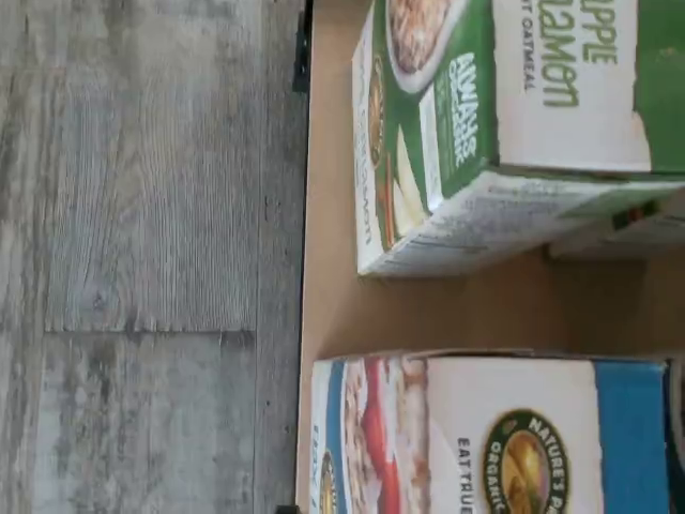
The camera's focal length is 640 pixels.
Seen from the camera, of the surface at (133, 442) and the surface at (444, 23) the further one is the surface at (133, 442).
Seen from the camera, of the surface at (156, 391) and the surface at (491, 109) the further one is the surface at (156, 391).
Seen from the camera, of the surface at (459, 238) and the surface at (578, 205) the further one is the surface at (459, 238).
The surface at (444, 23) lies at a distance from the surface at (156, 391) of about 0.310 meters.
